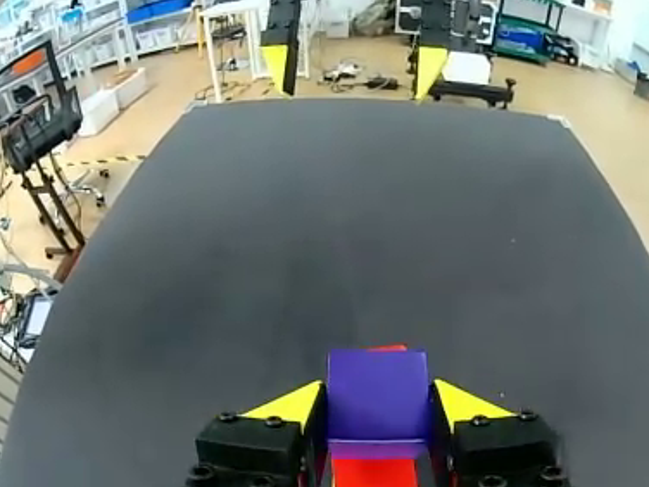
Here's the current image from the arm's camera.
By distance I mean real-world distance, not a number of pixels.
the spot at pixel (x=430, y=351) to the spot at pixel (x=641, y=9) straight line = 557 cm.
distance to the spot at pixel (x=138, y=63) minus distance to the spot at pixel (x=195, y=403) = 346 cm.
the spot at pixel (x=249, y=328) vs the spot at pixel (x=641, y=9) closest = The spot at pixel (x=249, y=328).
nearer the camera, the spot at pixel (x=251, y=66) or the spot at pixel (x=157, y=18) = The spot at pixel (x=251, y=66).
viewer distance to the spot at pixel (x=430, y=351) = 27 cm.
the spot at pixel (x=157, y=18)–the spot at pixel (x=251, y=66) distance = 180 cm.
